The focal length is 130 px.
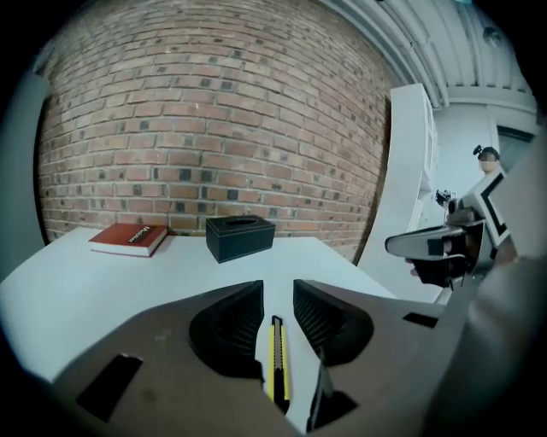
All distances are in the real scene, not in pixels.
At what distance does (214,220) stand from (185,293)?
221 mm

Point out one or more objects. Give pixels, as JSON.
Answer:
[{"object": "white table", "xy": [102, 281]}, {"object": "yellow utility knife", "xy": [278, 369]}]

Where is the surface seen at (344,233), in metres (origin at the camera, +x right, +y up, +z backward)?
(0.449, -0.100, -0.783)

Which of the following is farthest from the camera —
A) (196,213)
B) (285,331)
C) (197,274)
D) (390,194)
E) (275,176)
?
(390,194)

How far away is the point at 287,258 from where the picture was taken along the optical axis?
1.393ft

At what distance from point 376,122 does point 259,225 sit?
102.7cm

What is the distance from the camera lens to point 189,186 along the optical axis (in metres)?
0.40

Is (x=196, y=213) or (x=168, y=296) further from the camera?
(x=196, y=213)

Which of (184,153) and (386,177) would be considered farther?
(386,177)

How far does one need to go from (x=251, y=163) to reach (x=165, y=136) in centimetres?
32.5

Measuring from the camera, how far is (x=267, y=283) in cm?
29.7

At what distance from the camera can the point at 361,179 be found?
706 millimetres

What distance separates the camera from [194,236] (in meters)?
0.46

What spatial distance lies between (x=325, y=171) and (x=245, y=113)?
434mm

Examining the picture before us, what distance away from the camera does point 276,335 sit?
0.570ft

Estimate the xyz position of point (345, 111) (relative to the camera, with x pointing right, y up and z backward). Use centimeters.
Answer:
(37.6, 57.2, -52.1)

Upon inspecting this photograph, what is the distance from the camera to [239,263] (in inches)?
14.00

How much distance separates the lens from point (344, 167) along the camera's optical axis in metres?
0.63
